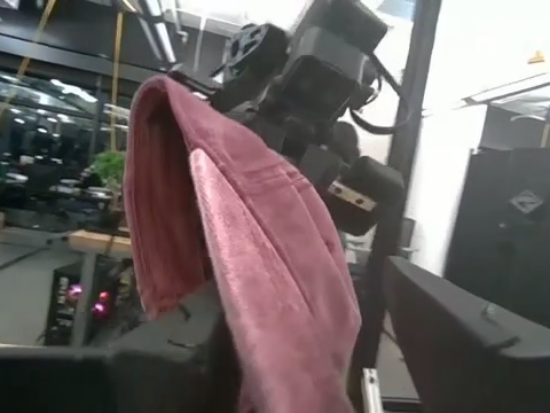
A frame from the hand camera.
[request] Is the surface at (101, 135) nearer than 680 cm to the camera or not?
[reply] yes
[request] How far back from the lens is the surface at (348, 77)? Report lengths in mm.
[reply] 254 mm
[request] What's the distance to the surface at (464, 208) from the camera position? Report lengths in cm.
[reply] 280.9 cm
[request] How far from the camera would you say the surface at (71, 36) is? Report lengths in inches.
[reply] 162.8 in
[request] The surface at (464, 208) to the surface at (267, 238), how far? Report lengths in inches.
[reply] 121.3 in
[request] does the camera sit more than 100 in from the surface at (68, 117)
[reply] yes
